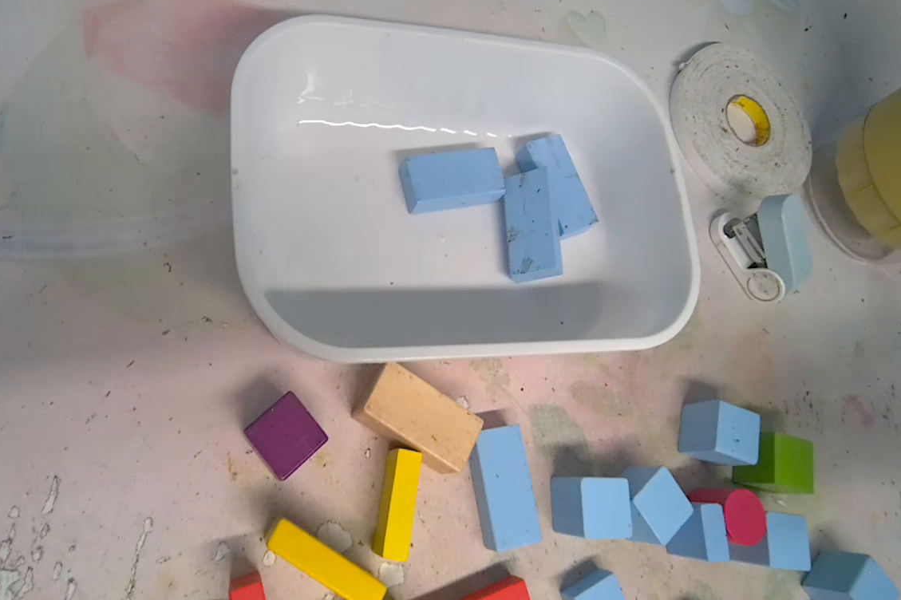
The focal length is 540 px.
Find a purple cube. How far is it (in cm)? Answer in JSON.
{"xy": [286, 434], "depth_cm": 25.4}
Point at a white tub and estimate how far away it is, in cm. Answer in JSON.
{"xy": [343, 153], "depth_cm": 32.5}
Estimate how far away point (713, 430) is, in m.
0.320
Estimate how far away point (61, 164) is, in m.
0.284
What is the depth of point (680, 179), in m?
0.304
